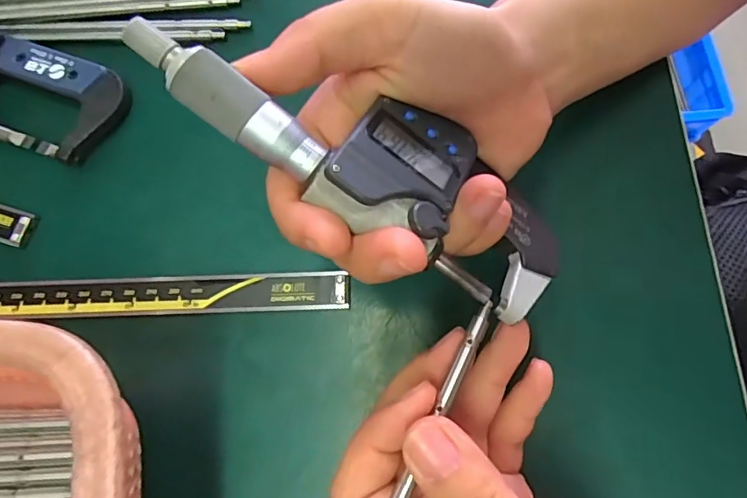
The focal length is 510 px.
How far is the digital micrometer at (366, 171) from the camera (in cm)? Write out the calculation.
Endpoints: (130, 20), (554, 276)
True size ≈ 16.1 cm
Size in the image = √((554 − 130)² + (276 − 20)²) = 495 px
Distance = focal length × true size / size in the image = 510 × 16.1 / 495 = 16.6 cm
